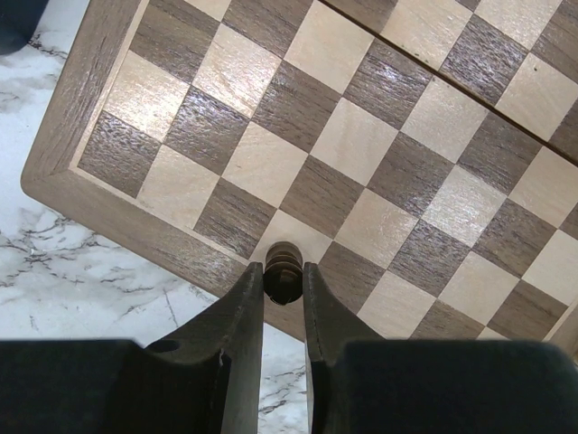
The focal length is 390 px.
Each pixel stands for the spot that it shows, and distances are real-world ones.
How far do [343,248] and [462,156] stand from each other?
7.0 centimetres

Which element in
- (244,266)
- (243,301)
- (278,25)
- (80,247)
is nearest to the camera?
(243,301)

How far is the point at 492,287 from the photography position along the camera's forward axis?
7.52 inches

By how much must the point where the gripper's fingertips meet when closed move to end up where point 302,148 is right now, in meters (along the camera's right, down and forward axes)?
(0.008, -0.052, 0.032)

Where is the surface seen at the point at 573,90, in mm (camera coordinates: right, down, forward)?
(128, -57, 170)

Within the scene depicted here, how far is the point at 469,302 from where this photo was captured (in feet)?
0.635

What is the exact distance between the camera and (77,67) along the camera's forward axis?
177 millimetres

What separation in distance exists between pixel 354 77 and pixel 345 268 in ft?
0.293

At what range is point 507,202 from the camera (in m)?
0.182

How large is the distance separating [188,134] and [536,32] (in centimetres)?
16.0

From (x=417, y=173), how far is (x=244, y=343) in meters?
0.130

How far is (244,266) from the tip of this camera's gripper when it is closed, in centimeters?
5.0

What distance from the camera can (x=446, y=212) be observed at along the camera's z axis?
0.604 ft

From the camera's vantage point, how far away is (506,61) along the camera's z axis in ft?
0.553

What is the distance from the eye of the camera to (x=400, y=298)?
0.195m

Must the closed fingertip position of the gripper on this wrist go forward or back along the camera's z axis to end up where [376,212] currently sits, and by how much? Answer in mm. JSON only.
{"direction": "forward", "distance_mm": 36}

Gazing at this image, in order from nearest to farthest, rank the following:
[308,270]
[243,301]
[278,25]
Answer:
[243,301]
[308,270]
[278,25]

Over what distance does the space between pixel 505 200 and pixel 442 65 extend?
6.9cm

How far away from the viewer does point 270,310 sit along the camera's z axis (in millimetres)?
199

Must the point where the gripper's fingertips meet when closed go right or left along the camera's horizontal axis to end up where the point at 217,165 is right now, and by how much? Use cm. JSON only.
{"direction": "left", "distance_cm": 3.2}

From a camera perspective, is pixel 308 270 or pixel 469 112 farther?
pixel 469 112

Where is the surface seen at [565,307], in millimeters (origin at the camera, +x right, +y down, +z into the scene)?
(141, 46, 192)

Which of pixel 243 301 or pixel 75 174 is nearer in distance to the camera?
pixel 243 301

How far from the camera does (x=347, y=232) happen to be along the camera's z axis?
0.618ft

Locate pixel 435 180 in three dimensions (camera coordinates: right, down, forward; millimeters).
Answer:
(69, -17, 181)

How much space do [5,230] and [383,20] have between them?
8.86 inches

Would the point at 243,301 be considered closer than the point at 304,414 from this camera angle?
Yes
